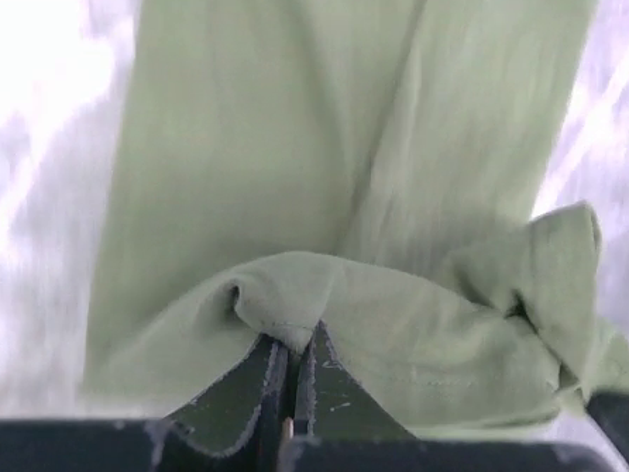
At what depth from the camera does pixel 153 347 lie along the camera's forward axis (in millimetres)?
235

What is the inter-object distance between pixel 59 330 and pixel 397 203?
18.0 cm

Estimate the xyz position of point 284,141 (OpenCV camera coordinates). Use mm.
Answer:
(-15, -46, 273)

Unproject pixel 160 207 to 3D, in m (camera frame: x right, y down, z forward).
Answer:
(-0.071, -0.013, 0.256)

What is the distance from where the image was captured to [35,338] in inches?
9.68

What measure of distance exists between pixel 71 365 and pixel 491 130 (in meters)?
0.255

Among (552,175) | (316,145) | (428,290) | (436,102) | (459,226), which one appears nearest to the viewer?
(428,290)

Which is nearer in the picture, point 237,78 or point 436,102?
point 237,78

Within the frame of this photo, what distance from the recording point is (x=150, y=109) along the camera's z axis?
24.7 cm

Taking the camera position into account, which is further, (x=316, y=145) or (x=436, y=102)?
(x=436, y=102)

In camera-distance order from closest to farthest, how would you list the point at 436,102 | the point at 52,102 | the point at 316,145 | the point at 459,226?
the point at 52,102 < the point at 316,145 < the point at 436,102 < the point at 459,226

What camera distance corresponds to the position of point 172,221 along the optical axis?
0.852 feet

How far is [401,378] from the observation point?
19.7 centimetres

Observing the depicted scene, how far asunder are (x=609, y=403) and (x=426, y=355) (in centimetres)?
9.8

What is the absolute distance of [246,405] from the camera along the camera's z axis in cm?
8.5

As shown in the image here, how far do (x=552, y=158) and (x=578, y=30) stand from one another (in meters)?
0.076

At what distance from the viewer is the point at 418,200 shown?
31.0cm

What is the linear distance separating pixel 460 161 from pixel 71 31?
0.206m

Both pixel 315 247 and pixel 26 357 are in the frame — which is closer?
pixel 26 357

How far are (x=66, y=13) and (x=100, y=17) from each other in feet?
0.042

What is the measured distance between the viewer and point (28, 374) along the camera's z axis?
24.8cm

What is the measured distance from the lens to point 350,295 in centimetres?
17.8

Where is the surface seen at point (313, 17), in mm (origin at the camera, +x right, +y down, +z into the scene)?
(0, -104, 267)
